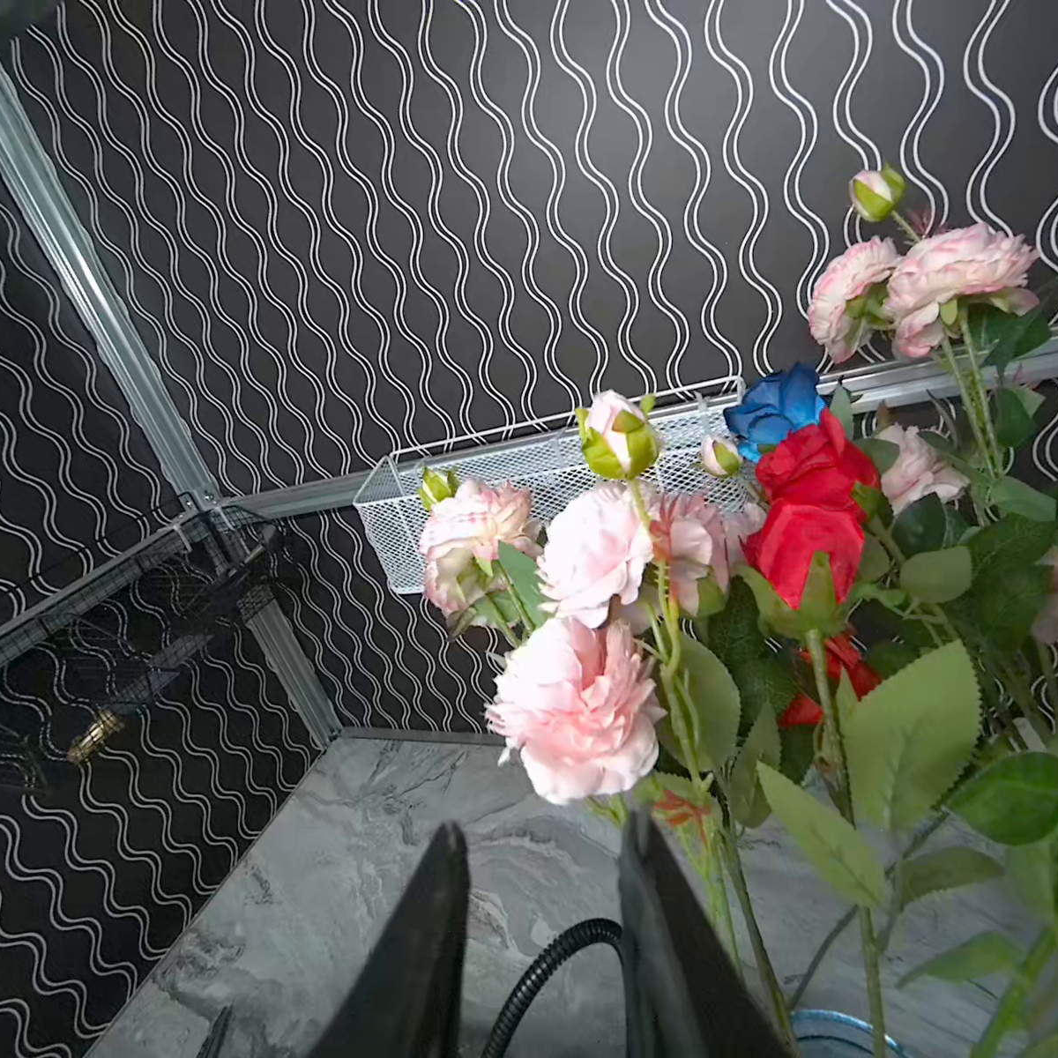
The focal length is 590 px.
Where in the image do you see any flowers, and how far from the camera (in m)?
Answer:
(809, 512), 0.28 m
